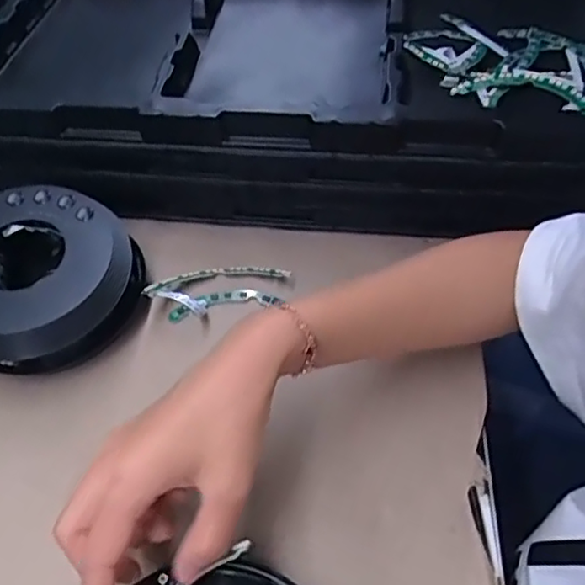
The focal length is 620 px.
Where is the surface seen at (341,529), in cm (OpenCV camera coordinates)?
(2.5, 12.4, 33.6)

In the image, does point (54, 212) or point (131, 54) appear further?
point (131, 54)

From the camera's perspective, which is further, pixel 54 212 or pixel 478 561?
pixel 54 212

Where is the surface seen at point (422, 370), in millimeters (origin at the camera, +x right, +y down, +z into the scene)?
(76, 45, 372)

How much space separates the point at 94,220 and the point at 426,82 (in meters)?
0.253

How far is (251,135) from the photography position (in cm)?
41.3

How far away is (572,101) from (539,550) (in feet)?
0.931

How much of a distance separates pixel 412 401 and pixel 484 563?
3.47 inches

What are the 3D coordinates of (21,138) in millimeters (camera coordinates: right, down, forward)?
(-194, -111, 431)

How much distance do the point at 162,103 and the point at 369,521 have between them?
0.290 meters

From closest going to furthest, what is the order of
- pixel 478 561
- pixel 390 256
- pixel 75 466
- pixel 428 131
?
pixel 478 561 → pixel 75 466 → pixel 428 131 → pixel 390 256

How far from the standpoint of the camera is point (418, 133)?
39.9 centimetres

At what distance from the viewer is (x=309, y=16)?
20.44 inches

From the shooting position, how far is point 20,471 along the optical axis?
1.167ft

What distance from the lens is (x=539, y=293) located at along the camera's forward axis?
1.088 ft

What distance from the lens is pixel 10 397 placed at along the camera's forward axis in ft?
1.257

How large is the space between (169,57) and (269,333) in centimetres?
25.6

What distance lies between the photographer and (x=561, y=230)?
341 mm

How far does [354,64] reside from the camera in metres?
0.458

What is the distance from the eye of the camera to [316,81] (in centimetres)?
46.3

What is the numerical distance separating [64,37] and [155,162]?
0.196 metres

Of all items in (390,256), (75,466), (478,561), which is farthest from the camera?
(390,256)

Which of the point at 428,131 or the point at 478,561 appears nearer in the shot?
the point at 478,561
